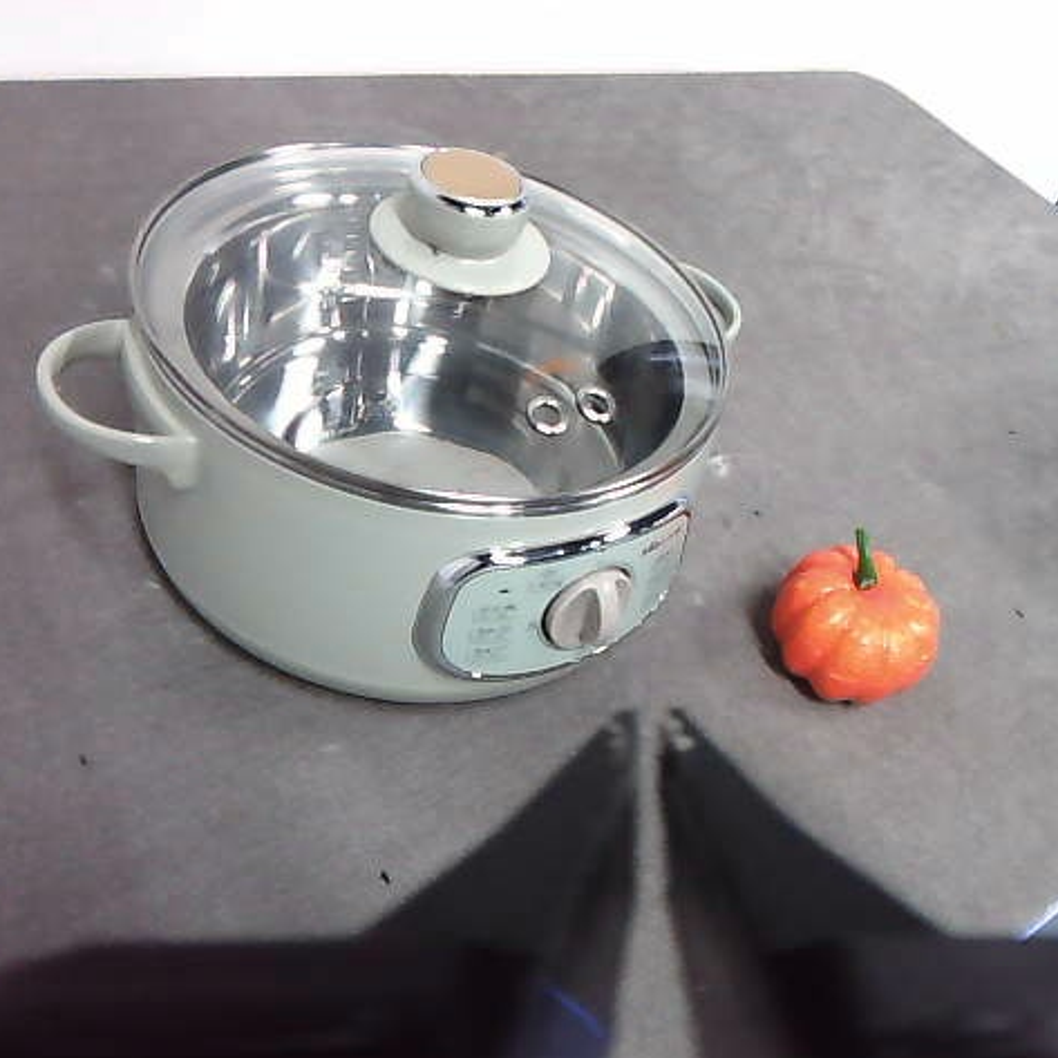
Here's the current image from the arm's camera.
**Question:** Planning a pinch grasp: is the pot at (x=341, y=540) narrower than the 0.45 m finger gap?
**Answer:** Yes

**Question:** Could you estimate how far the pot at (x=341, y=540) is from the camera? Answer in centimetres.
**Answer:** 35 cm

